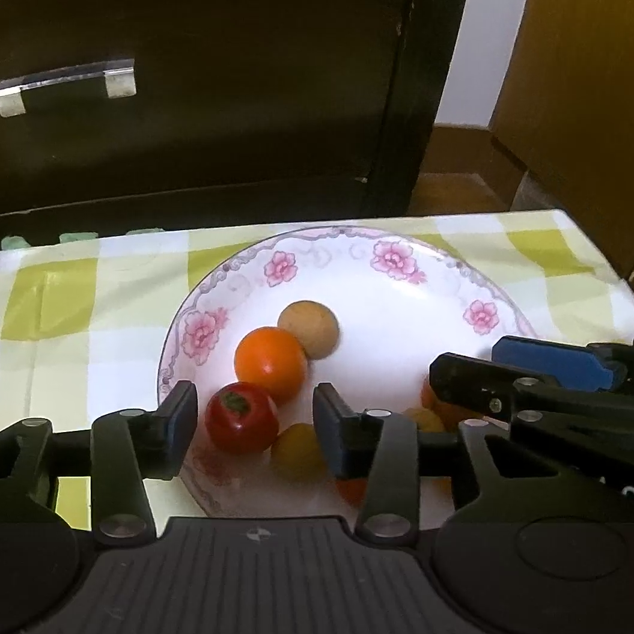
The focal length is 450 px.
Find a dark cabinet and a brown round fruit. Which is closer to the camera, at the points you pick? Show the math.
Dark cabinet: at (138, 82), depth ≈ 26.0 cm
Brown round fruit: at (309, 327), depth ≈ 20.7 cm
Compare the depths: 20.7 < 26.0
Closer: brown round fruit
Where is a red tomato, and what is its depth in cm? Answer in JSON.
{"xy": [241, 417], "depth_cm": 16.3}
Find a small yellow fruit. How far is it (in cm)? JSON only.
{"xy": [297, 449], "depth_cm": 17.0}
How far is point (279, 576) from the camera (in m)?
0.049
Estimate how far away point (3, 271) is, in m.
0.256
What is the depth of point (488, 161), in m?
0.850
